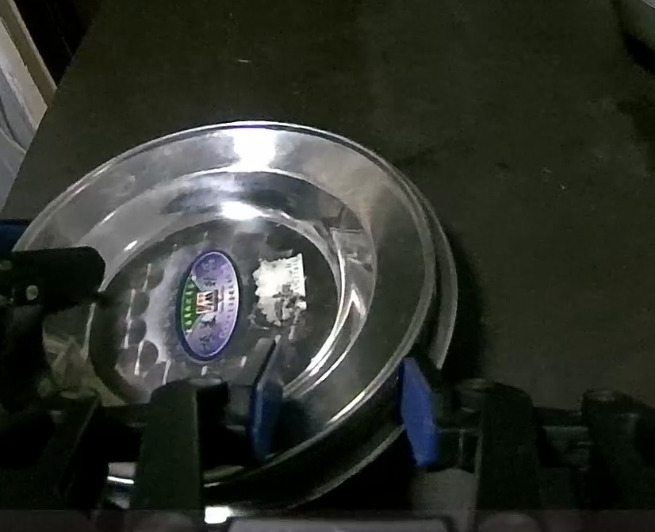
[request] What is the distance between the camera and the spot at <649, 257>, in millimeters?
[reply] 223 mm.
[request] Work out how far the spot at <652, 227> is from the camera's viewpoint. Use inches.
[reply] 9.1 in.
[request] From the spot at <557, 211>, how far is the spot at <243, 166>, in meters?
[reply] 0.136 m.
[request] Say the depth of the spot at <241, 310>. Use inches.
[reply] 7.8 in.
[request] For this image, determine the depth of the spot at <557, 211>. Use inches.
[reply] 9.7 in.
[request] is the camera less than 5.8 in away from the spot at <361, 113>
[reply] No.
